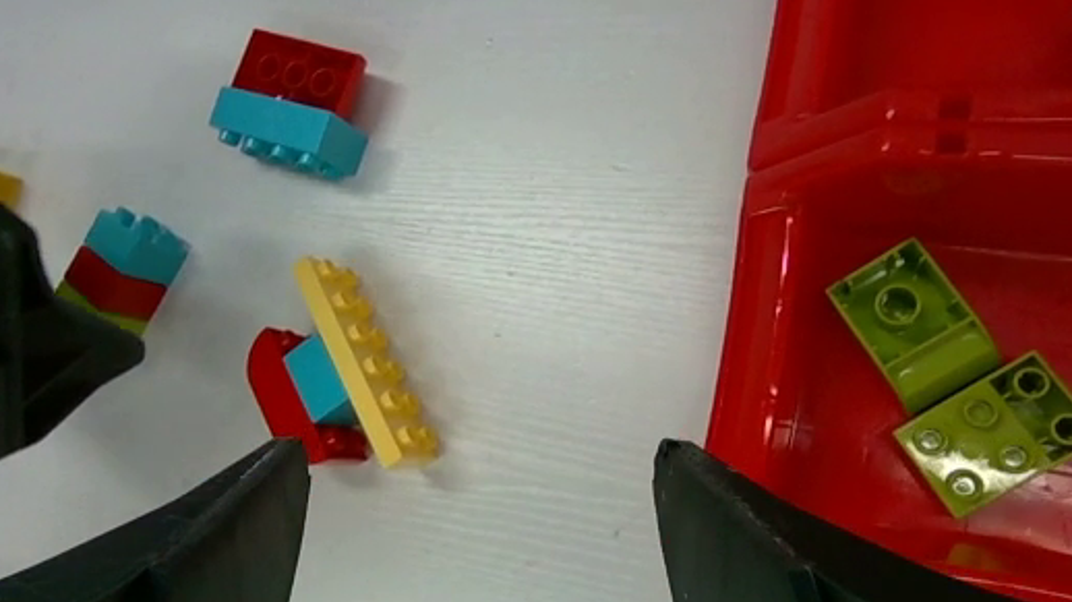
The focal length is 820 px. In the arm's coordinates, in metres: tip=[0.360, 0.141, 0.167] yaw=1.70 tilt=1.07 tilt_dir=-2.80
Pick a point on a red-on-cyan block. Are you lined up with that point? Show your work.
Red-on-cyan block: at (288, 67)
Where the gripper would land, going straight down: (650, 471)
Error right in the picture ≈ -0.149 m
Error up in the picture ≈ 0.181 m
Picture right, in the arm's axes = (cos(yaw), sin(yaw)) = (cos(1.70), sin(1.70)) = (-0.129, 0.992)
Picture up, in the arm's axes = (-sin(yaw), cos(yaw)) = (-0.992, -0.129)
Move = error right × picture right + error up × picture up = -0.149 × (-0.129, 0.992) + 0.181 × (-0.992, -0.129) = (-0.160, -0.171) m
Target = tip + move = (0.360, 0.141) + (-0.160, -0.171) = (0.200, -0.030) m
Distance to move = √((-0.160)² + (-0.171)²) = 0.234 m
Lined up (within 0.02 m)? 0.234 ≥ 0.02, so no
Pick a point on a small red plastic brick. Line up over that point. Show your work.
Small red plastic brick: at (325, 443)
Where the gripper would land, going straight down: (650, 471)
Error right in the picture ≈ -0.121 m
Error up in the picture ≈ 0.012 m
Picture right, in the arm's axes = (cos(yaw), sin(yaw)) = (cos(1.70), sin(1.70)) = (-0.129, 0.992)
Picture up, in the arm's axes = (-sin(yaw), cos(yaw)) = (-0.992, -0.129)
Move = error right × picture right + error up × picture up = -0.121 × (-0.129, 0.992) + 0.012 × (-0.992, -0.129) = (0.004, -0.122) m
Target = tip + move = (0.360, 0.141) + (0.004, -0.122) = (0.364, 0.019) m
Distance to move = √(0.004² + (-0.122)²) = 0.122 m
Lined up before the move (within 0.02 m)? 0.122 ≥ 0.02, so no
